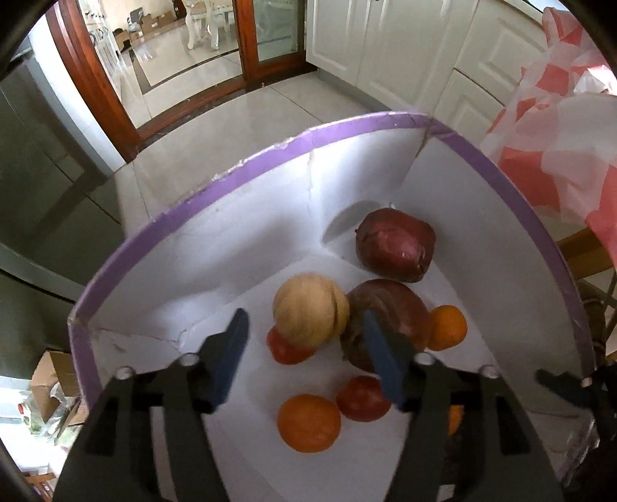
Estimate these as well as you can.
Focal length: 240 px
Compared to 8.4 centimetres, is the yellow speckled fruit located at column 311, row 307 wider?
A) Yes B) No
B)

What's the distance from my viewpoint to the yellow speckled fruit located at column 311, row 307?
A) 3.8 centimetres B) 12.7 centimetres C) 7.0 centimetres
B)

